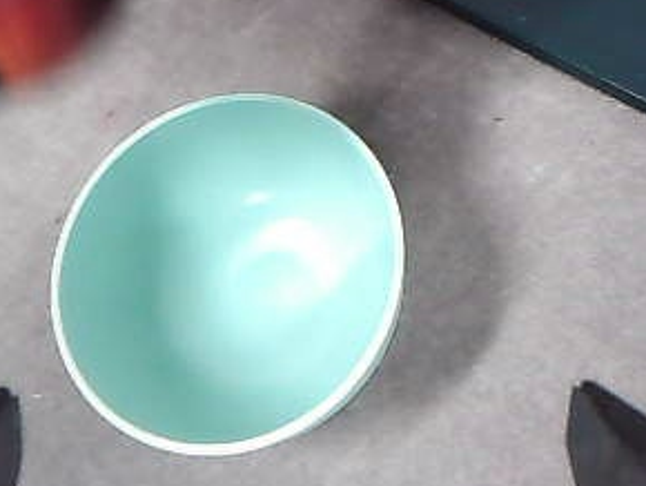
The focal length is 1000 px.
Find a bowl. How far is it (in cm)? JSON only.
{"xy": [228, 264], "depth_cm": 37.9}
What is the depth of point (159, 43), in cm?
42.9
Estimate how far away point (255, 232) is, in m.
0.38
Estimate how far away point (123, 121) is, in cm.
42.1
